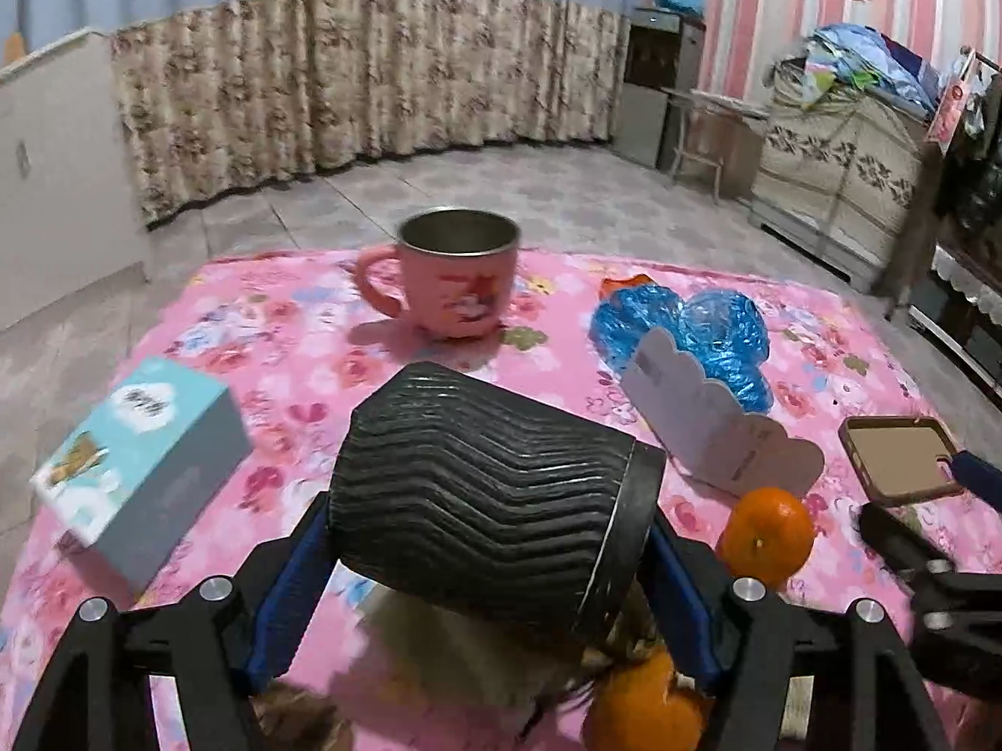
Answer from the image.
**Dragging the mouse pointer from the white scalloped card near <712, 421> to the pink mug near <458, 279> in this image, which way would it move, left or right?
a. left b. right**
a.

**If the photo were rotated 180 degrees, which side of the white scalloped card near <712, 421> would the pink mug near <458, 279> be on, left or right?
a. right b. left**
a.

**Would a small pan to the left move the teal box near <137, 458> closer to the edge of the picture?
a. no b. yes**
a.

